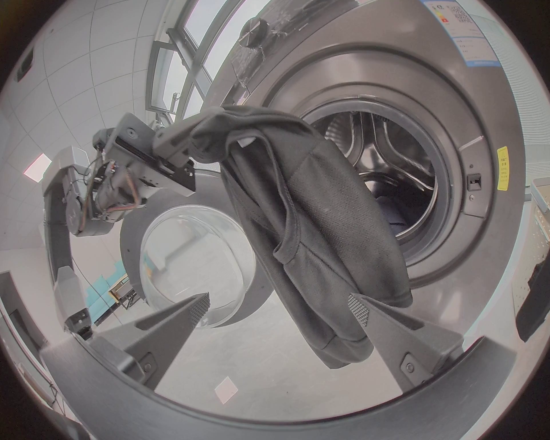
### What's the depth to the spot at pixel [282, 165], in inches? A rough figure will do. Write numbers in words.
four inches

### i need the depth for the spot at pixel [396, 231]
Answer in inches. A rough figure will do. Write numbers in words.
twelve inches

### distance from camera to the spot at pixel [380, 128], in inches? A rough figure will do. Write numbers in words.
thirteen inches

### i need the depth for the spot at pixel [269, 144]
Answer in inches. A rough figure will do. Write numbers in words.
four inches

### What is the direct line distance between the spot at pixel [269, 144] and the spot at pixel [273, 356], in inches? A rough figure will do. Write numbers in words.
twenty-six inches

